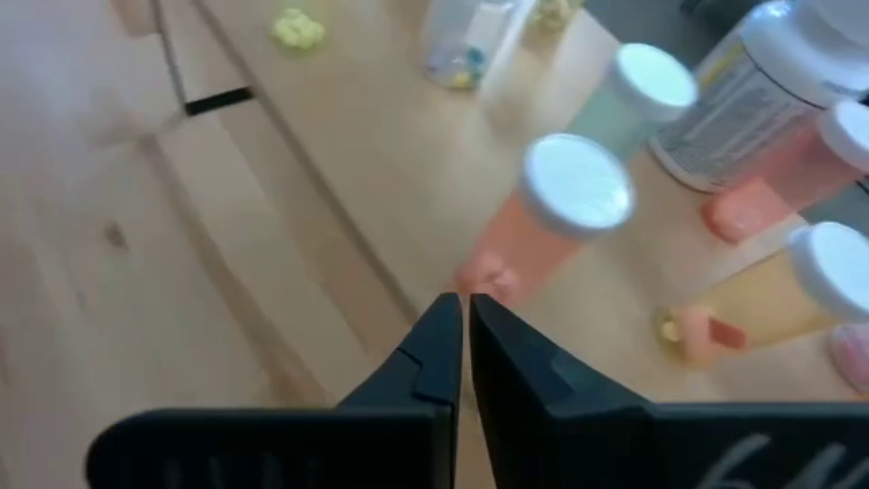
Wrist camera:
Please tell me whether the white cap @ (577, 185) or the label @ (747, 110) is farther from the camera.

the label

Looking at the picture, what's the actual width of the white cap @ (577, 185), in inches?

1.0 inches

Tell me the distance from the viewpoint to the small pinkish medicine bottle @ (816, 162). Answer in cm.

15.3 centimetres

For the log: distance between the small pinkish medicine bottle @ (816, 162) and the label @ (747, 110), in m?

0.029 metres

